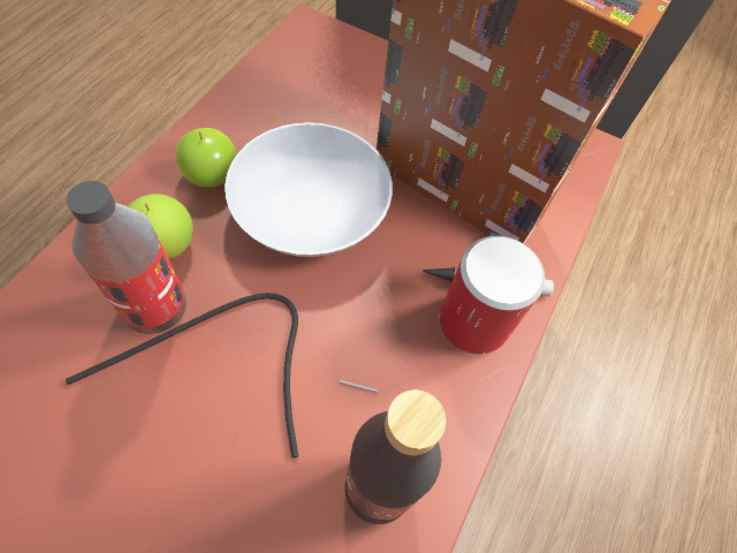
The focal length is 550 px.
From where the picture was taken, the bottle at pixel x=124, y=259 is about 16.8 inches away.
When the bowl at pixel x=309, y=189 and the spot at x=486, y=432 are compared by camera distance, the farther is the bowl at pixel x=309, y=189.
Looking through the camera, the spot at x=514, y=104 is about 18.6 inches away.
